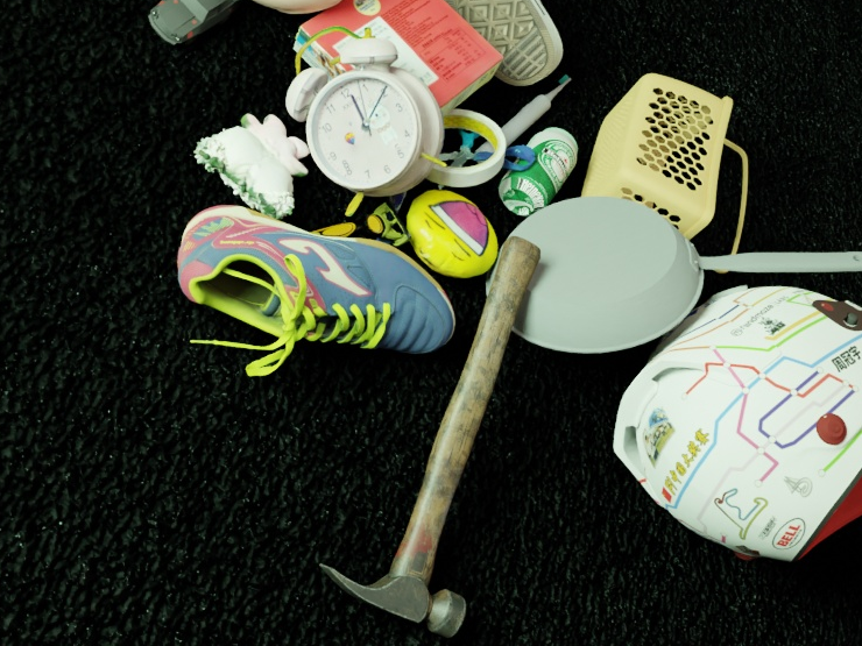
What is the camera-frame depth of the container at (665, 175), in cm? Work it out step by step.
Edge pixels: (597, 134), (748, 185)
Physical span parallel to the image plane ~ 17.0 cm
Apparent span = sqrt((748 - 597)**2 + (185 - 134)**2) = 159 px
Focal length ~ 1070 px
Depth = focal length * physical span / apparent span = 1070 * 17.0 / 159 = 114.4 cm
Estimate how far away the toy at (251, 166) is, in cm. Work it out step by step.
Edge pixels: (202, 138), (289, 214)
Physical span parallel to the image plane ~ 9.8 cm
Apparent span = sqrt((289 - 202)**2 + (214 - 138)**2) = 116 px
Depth = focal length * physical span / apparent span = 1070 * 9.8 / 116 = 90.4 cm
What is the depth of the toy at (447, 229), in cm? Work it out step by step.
Edge pixels: (408, 235), (496, 235)
Physical span parallel to the image plane ~ 8.2 cm
Apparent span = 496 - 408 = 88 px
Depth = focal length * physical span / apparent span = 1070 * 8.2 / 88 = 99.7 cm
